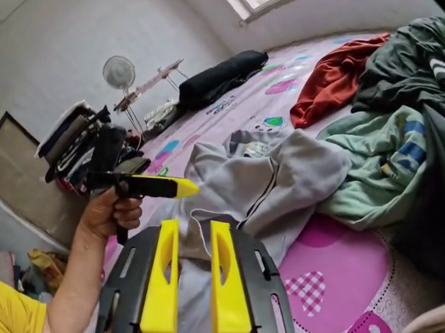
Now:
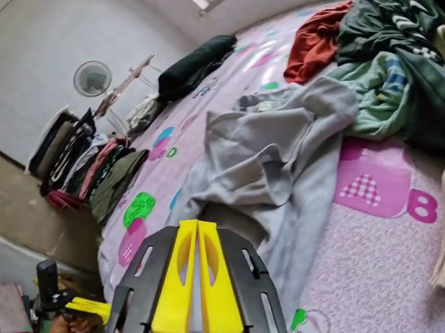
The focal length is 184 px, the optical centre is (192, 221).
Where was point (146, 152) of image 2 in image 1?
[148, 161]
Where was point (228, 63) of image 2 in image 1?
[251, 82]
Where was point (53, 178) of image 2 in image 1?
[59, 168]
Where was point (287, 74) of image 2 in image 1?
[294, 112]
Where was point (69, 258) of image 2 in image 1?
[66, 239]
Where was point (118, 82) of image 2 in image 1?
[143, 81]
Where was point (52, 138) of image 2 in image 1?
[64, 129]
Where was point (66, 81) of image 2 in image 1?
[96, 69]
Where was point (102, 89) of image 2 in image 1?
[126, 85]
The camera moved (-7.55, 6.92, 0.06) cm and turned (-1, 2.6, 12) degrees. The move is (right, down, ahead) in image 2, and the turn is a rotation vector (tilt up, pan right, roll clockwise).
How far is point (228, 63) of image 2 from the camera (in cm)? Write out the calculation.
Match in image 1: (251, 82)
Lens distortion: too large to triangulate
Depth by eye ≈ 69.1 cm
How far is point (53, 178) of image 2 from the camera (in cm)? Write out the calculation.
Match in image 1: (59, 168)
Lens distortion: too large to triangulate
Depth by eye ≈ 71.8 cm
